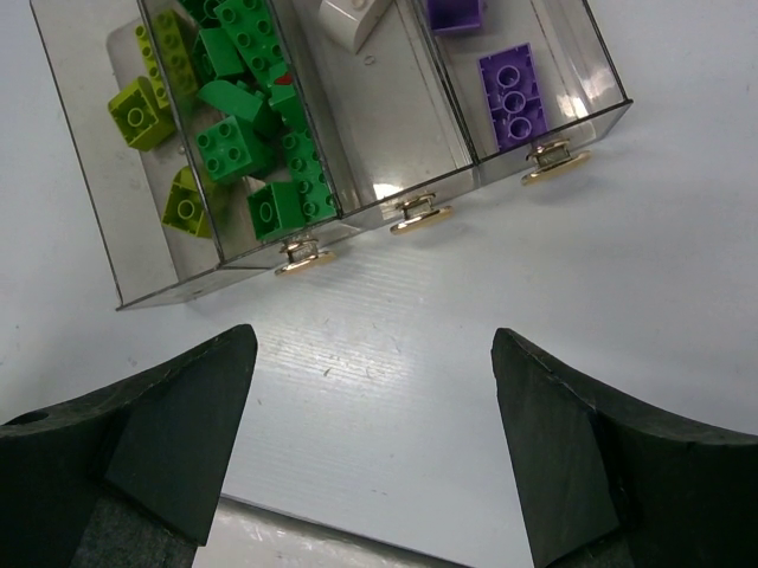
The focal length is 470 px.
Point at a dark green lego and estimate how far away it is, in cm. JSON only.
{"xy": [232, 150], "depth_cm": 28.5}
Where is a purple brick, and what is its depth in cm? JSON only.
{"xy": [509, 77], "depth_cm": 28.1}
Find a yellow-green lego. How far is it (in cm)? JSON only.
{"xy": [143, 124], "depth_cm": 33.5}
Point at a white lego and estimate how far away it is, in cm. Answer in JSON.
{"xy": [348, 20], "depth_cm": 30.1}
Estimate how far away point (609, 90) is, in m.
0.248
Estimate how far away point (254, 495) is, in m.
0.345
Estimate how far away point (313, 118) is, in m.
0.268
